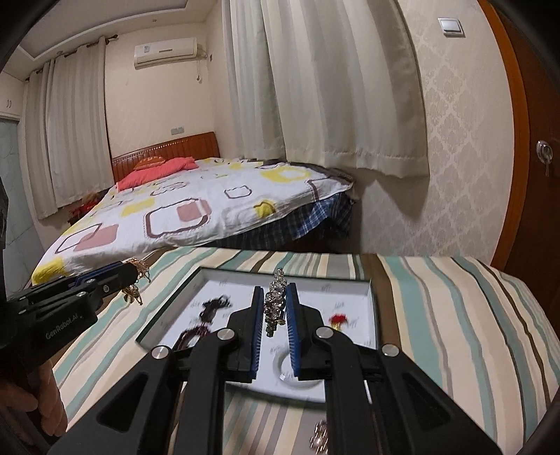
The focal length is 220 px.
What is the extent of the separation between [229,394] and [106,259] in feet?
2.014

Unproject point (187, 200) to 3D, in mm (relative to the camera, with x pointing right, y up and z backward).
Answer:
(-363, 165, -842)

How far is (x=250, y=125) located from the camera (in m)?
1.362

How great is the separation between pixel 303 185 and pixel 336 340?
87.1cm

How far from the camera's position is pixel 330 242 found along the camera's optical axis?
127.6 cm

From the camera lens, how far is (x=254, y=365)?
0.219 feet

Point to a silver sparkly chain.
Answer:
[275,305]

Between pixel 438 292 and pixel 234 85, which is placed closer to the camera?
pixel 438 292

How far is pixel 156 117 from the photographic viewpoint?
2051 mm

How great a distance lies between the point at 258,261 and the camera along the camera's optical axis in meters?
0.475

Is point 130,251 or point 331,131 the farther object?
point 331,131

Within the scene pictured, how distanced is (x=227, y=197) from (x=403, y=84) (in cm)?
81.6

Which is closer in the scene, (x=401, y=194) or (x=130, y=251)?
(x=130, y=251)

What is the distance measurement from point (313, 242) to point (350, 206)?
27.1cm

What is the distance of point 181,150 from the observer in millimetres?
2336

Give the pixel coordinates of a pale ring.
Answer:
[277,371]

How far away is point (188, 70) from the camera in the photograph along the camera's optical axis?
6.484 ft

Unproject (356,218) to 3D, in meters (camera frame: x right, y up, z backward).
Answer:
(0.424, 0.108, -1.029)

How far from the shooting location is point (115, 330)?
298 millimetres
